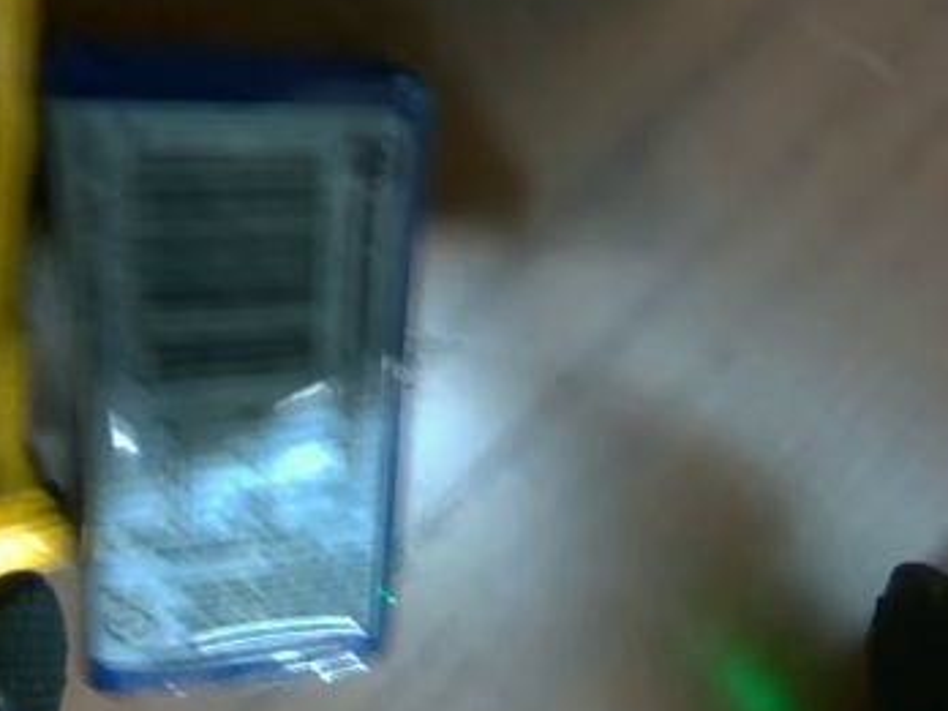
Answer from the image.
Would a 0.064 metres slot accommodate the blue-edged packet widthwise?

Yes.

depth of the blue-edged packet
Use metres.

0.096 metres.

